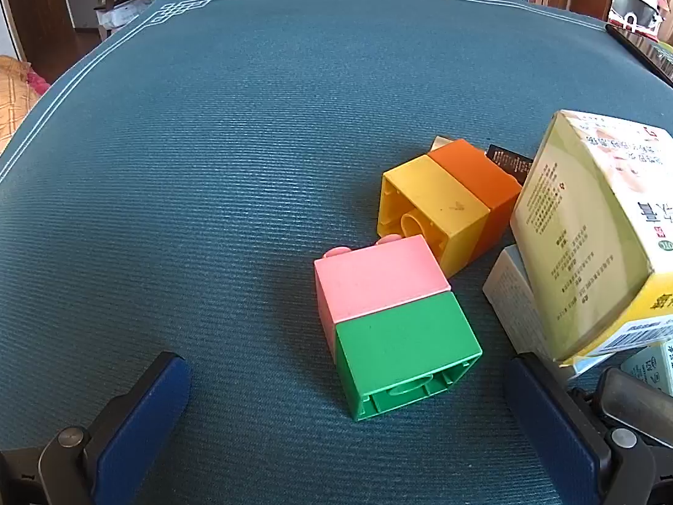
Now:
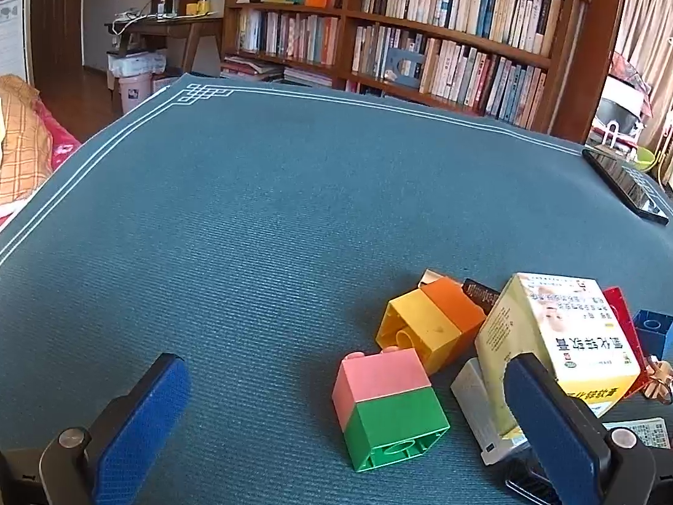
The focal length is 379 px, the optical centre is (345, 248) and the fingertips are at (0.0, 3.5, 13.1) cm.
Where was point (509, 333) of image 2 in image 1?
[560, 201]
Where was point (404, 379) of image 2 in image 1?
[410, 283]
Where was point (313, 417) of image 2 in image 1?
[294, 344]
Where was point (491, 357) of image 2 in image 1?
[535, 243]
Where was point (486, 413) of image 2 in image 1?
[535, 327]
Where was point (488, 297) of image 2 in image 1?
[521, 166]
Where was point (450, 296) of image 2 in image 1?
[470, 163]
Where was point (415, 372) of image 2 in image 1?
[425, 271]
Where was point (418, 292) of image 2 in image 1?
[424, 159]
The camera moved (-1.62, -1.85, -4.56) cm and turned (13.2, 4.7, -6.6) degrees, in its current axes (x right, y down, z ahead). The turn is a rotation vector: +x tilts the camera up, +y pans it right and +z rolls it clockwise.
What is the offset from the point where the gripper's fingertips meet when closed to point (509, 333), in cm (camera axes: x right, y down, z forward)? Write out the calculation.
In image 1: (560, 201)
Lens distortion: too large to triangulate
Depth ≈ 13.3 cm
Right of the camera ≈ 6.3 cm
Down from the camera ≈ 3.3 cm
From the fingertips = (right, down, depth) - fingertips = (6.3, 3.3, 13.3) - (0.0, 3.5, 13.1) = (6.3, -0.2, 0.2) cm
Between the fingers? no
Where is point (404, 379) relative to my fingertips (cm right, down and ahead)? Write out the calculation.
In image 1: (410, 283)
Lens distortion: too large to triangulate
Depth ≈ 13.7 cm
Right of the camera ≈ 2.3 cm
Down from the camera ≈ 5.0 cm
From the fingertips = (right, down, depth) - fingertips = (2.3, 5.0, 13.7) - (0.0, 3.5, 13.1) = (2.3, 1.5, 0.6) cm
Between the fingers? maybe
